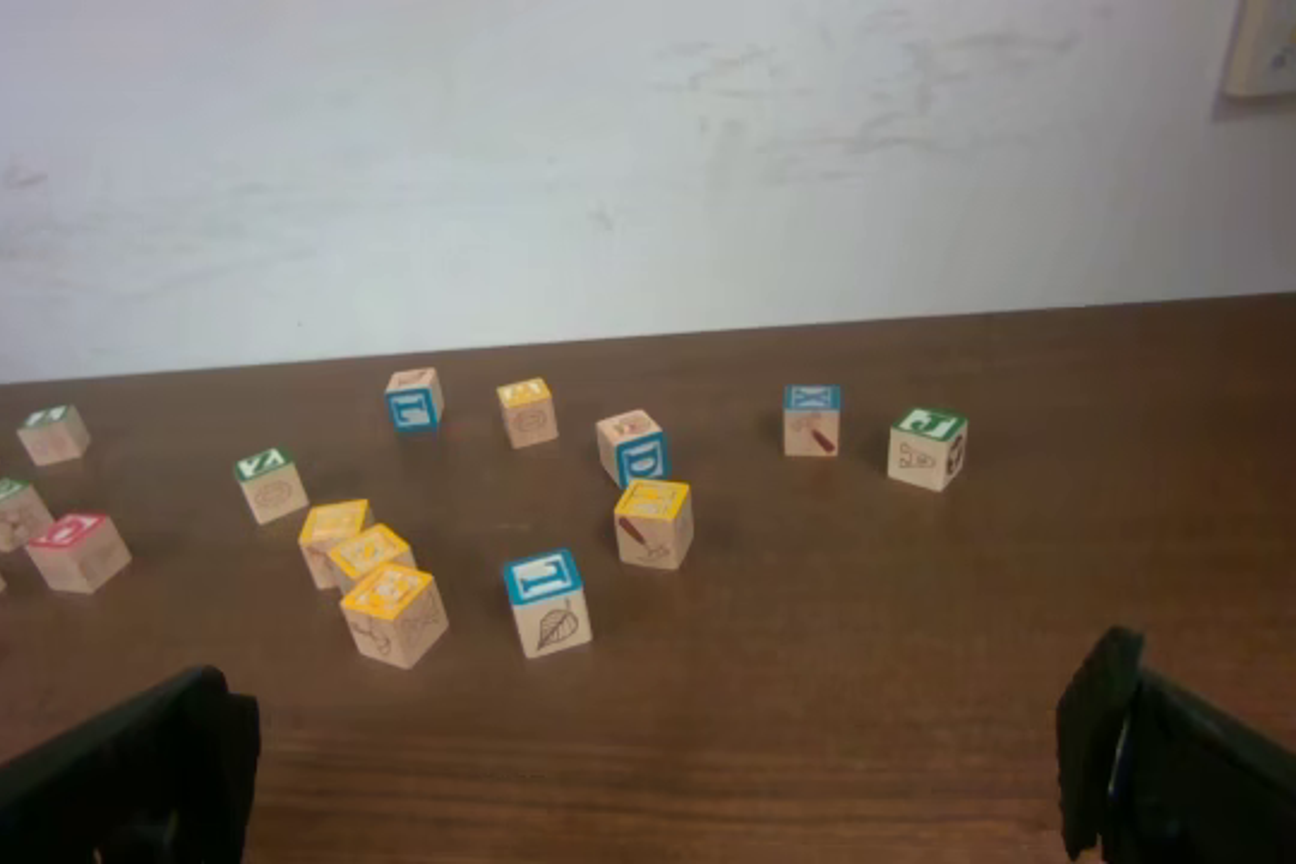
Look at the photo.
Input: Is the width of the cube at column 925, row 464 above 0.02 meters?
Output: Yes
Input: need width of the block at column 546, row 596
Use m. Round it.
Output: 0.03
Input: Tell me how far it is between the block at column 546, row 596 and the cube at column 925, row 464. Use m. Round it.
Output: 0.22
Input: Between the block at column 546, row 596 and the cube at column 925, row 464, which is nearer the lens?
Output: block
